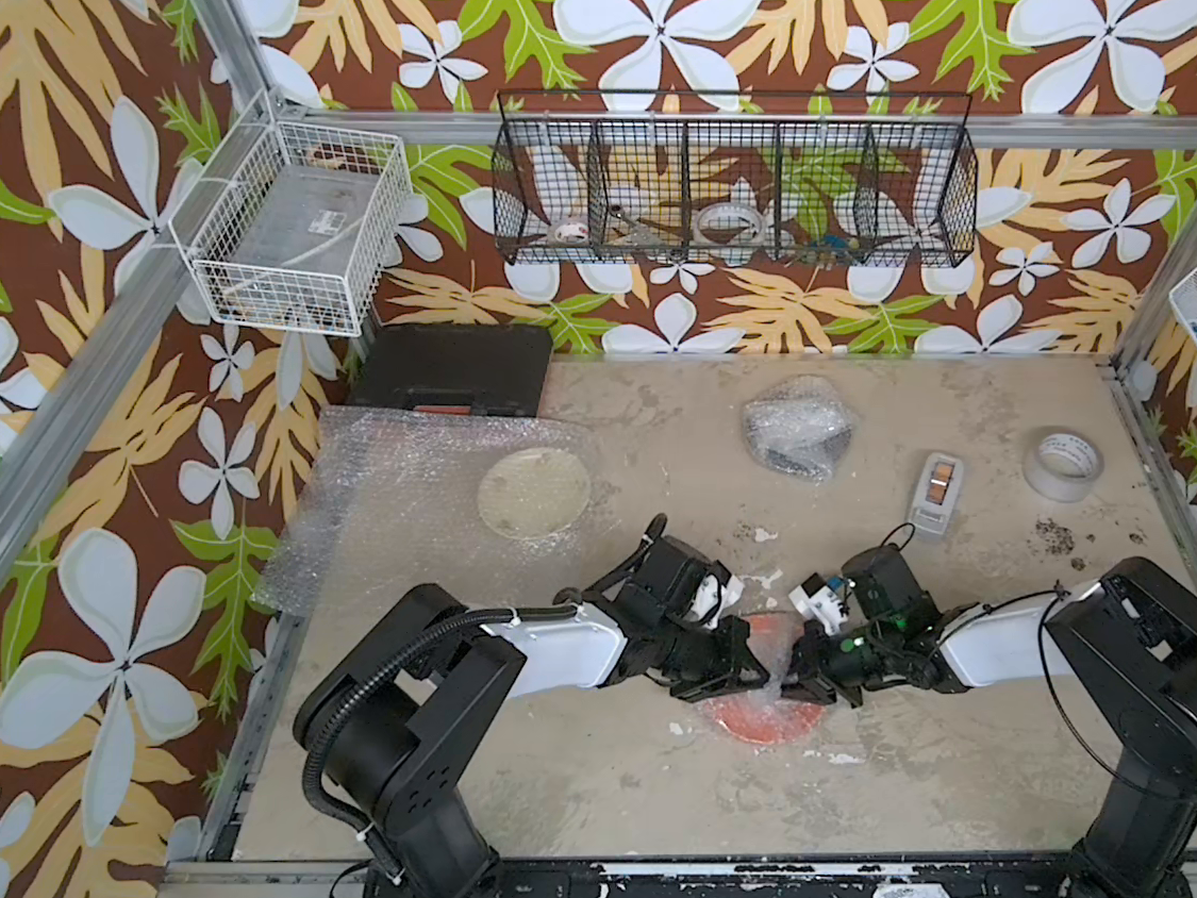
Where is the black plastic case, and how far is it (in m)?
(475, 368), 1.210 m
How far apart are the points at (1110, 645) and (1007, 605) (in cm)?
14.5
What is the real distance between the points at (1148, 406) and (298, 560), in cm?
125.2
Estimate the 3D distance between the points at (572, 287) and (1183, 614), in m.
0.897
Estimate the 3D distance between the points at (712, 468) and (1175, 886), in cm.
69.0
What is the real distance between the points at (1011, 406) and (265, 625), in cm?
106.2
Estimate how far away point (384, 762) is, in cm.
46.0
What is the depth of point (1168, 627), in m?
0.550
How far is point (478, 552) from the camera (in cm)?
99.4
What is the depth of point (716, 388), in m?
1.202
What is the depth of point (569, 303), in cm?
119.3
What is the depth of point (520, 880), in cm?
77.1
